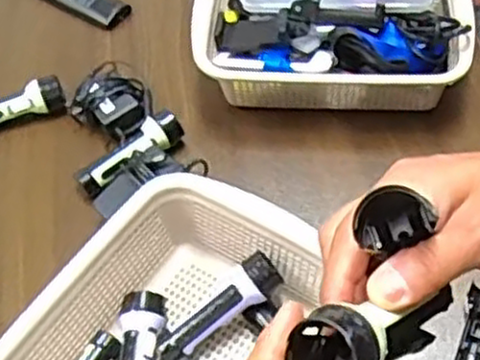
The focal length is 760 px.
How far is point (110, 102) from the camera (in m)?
0.71
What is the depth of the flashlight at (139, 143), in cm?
68.7
